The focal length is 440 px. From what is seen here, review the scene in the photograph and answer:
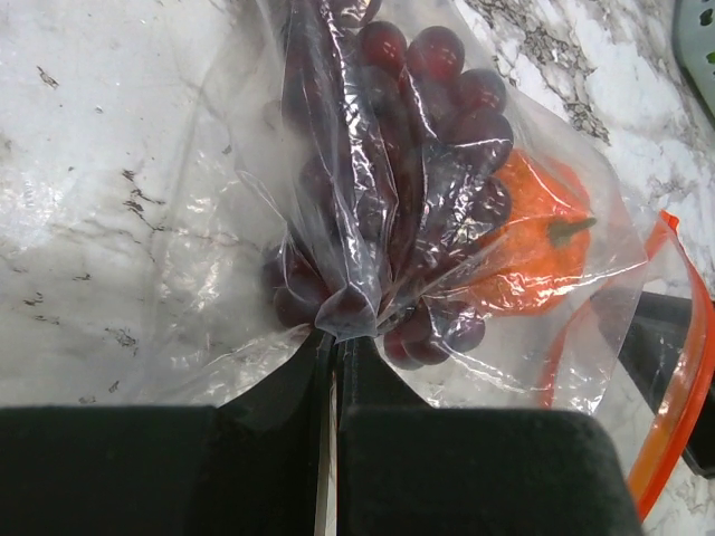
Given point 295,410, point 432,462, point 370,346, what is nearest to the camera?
point 432,462

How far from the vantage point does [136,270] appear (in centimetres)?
14.0

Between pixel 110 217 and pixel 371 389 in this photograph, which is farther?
pixel 110 217

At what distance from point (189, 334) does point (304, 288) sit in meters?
0.042

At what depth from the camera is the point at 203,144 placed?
0.500 feet

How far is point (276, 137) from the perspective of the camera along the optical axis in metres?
0.169

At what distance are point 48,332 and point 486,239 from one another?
141mm

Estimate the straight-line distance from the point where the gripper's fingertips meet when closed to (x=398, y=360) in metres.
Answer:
0.029

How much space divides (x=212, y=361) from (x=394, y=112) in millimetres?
107

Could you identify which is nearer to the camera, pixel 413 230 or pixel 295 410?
pixel 295 410

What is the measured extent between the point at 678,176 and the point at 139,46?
1.551ft

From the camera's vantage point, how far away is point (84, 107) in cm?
13.1

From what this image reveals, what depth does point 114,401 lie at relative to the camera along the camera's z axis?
13.6 centimetres

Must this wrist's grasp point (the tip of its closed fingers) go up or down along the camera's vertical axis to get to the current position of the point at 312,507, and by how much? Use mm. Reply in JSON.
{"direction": "down", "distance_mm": 18}

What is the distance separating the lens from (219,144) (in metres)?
0.156

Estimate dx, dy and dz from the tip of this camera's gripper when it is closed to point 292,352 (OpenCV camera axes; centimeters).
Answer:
(-2.0, 1.3, 2.5)

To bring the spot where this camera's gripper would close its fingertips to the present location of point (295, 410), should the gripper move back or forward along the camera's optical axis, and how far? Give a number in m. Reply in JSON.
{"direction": "back", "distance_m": 0.075}

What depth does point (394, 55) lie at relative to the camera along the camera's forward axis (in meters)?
0.149

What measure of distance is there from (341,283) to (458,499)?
0.341ft

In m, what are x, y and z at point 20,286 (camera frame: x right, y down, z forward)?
(-0.096, 0.004, 0.122)

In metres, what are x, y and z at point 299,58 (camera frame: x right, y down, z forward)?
(-0.020, -0.071, 0.143)

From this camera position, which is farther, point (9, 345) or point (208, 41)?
point (208, 41)

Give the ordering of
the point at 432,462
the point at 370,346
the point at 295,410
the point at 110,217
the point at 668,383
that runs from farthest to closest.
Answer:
the point at 668,383 → the point at 110,217 → the point at 370,346 → the point at 295,410 → the point at 432,462

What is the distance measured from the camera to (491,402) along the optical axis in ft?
0.807

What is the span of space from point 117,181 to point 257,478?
0.123 metres

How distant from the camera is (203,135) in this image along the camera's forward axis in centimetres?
15.2

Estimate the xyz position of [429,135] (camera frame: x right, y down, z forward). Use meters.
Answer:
(0.023, -0.046, 0.146)
